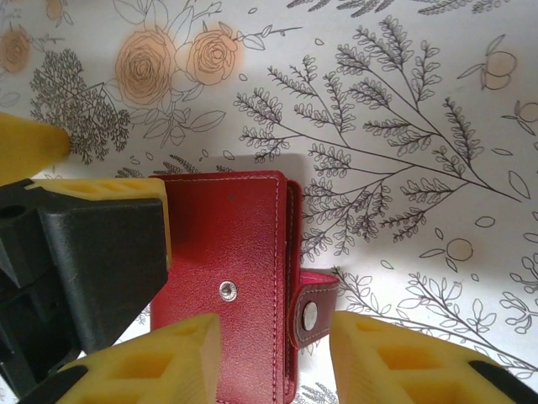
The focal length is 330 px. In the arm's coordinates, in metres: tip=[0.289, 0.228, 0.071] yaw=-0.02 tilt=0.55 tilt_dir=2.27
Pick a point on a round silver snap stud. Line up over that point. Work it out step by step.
Round silver snap stud: pixel (311, 309)
Spot straight below the gripper: (305, 295)
Offset right in the picture ≈ 0.001 m
Offset up in the picture ≈ -0.006 m
Picture right, in the arm's axes = (cos(yaw), sin(yaw)) = (cos(-0.02), sin(-0.02)) = (1.000, -0.020)
Picture up, in the arm's axes = (-sin(yaw), cos(yaw)) = (0.020, 1.000)
Move = offset right * picture right + offset up * picture up = 0.001 * (1.000, -0.020) + (-0.006) * (0.020, 1.000) = (0.001, -0.006) m
Goal = tip + move = (0.289, 0.228) + (0.001, -0.006) = (0.290, 0.222) m
Length of the move = sqrt(0.001^2 + (-0.006)^2) = 0.006 m
Lined up already (within 0.02 m)? 0.006 < 0.02, so yes
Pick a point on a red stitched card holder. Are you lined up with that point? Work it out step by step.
Red stitched card holder: pixel (236, 220)
Spot straight below the gripper: (305, 295)
Offset right in the picture ≈ -0.033 m
Offset up in the picture ≈ 0.026 m
Picture right, in the arm's axes = (cos(yaw), sin(yaw)) = (cos(-0.02), sin(-0.02)) = (1.000, -0.020)
Picture up, in the arm's axes = (-sin(yaw), cos(yaw)) = (0.020, 1.000)
Move = offset right * picture right + offset up * picture up = -0.033 * (1.000, -0.020) + 0.026 * (0.020, 1.000) = (-0.032, 0.027) m
Goal = tip + move = (0.289, 0.228) + (-0.032, 0.027) = (0.257, 0.255) m
Length of the move = sqrt((-0.032)^2 + 0.027^2) = 0.042 m
Lined up (within 0.02 m)? 0.042 >= 0.02, so no
